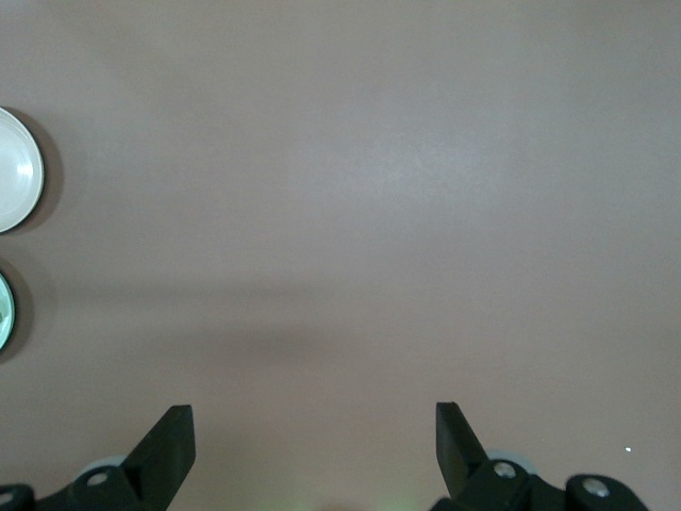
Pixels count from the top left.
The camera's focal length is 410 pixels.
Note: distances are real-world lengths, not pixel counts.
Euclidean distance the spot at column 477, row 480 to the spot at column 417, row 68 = 24.4 inches
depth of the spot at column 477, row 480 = 4.0 inches
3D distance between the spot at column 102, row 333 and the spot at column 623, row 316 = 32.8 inches
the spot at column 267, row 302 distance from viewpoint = 25.6 inches
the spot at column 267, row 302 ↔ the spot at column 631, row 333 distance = 23.0 inches
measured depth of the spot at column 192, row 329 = 25.8 inches
